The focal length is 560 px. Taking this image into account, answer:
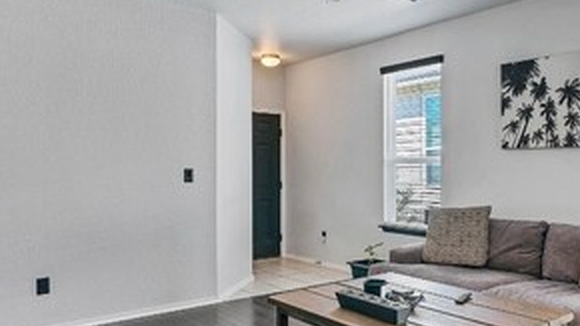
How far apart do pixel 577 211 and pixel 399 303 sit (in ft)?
7.11

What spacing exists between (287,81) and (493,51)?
336 cm

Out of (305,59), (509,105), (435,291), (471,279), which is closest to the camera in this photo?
(435,291)

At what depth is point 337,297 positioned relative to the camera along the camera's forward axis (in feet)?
9.37

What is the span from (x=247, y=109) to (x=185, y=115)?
1057 mm

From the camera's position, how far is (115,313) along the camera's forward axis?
4.75 metres

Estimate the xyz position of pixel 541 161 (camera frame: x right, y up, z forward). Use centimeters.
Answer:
(204, 2, 421)

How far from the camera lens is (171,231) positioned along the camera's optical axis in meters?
5.01

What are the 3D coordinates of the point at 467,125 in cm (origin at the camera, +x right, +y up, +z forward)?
(163, 35, 487)

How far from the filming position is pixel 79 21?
15.3 ft

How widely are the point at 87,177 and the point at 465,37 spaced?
3377 mm

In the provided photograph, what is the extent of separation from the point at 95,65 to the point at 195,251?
1.73 metres

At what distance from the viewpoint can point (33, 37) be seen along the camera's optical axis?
14.8 feet

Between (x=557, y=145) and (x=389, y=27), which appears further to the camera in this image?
(x=389, y=27)

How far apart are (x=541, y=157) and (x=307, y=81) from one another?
3.50 meters

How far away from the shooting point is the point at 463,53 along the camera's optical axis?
16.1 feet

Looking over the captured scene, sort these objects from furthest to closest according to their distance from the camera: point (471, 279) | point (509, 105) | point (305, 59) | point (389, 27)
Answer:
1. point (305, 59)
2. point (389, 27)
3. point (509, 105)
4. point (471, 279)

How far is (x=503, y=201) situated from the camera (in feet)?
14.9

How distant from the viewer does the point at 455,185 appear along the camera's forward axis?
5029 millimetres

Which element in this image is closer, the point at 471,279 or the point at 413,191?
the point at 471,279

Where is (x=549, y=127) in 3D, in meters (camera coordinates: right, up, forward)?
(2.06, 0.29, 4.12)

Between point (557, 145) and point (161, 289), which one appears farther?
point (161, 289)

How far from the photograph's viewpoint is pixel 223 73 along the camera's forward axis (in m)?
5.39
